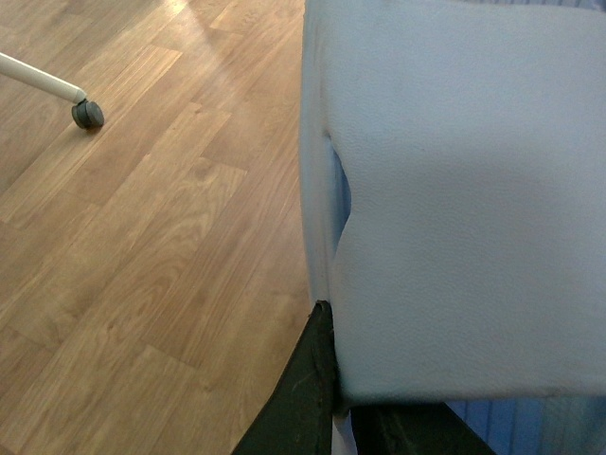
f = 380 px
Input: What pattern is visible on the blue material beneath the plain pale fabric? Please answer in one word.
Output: Stripes
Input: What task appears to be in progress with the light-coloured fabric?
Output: The gripper appears to be handling or arranging the fabric.
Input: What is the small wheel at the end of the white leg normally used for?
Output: It is normally used to let a piece of furniture or equipment roll across the floor.
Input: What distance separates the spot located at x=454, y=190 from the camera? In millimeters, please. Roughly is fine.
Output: approx. 68 mm
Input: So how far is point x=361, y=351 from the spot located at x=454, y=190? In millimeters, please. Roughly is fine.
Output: approx. 33 mm
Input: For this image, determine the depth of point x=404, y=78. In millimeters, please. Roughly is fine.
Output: approx. 78 mm
